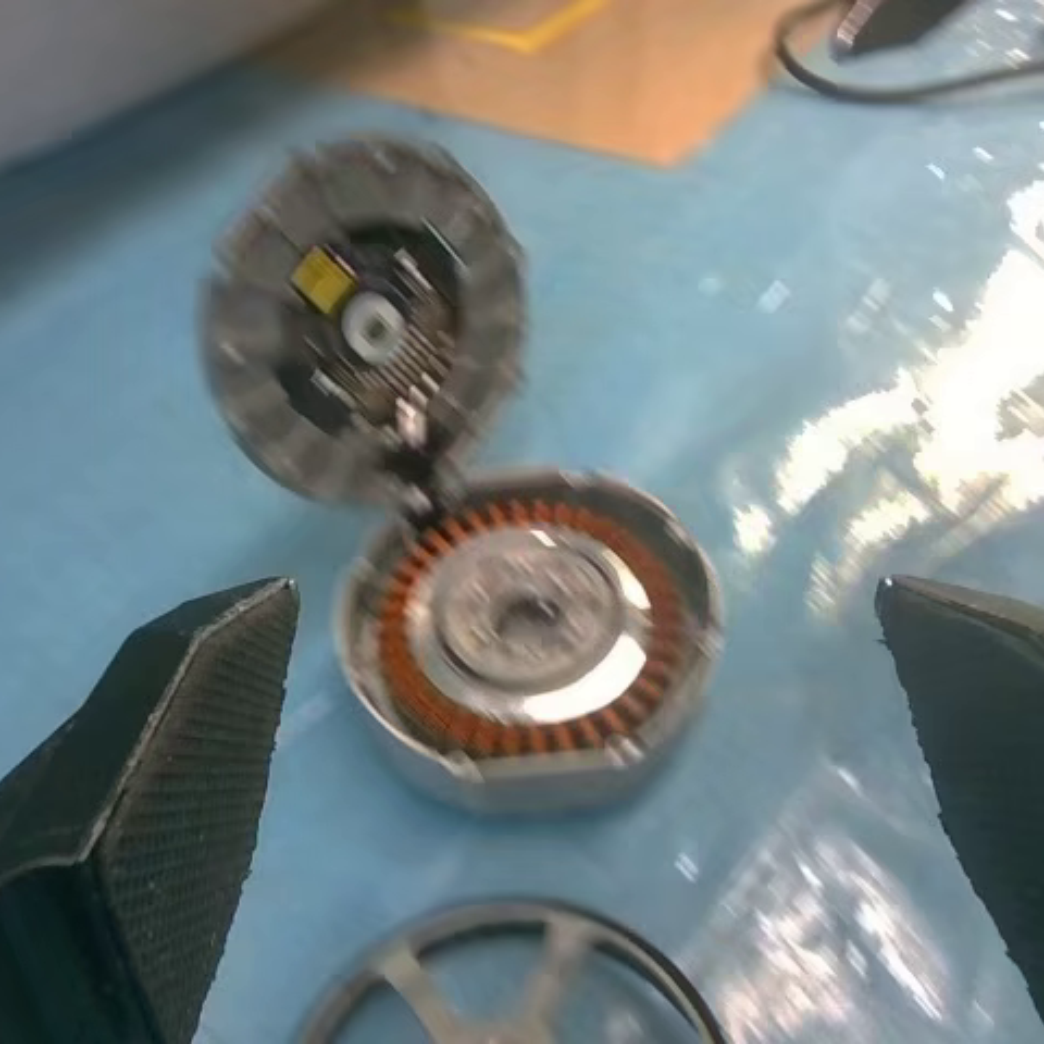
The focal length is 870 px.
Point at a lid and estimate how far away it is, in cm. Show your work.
Position in the image: (366, 292)
Edges: (363, 140), (363, 499)
Span in pixels = 499 − 140 = 359 px
Real span ≈ 7.8 cm
Distance = focal length × real span ÷ span in pixels = 870 × 7.8 ÷ 359 = 18.9 cm
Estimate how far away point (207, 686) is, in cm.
7.8
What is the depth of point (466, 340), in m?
0.20
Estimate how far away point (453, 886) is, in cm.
17.3
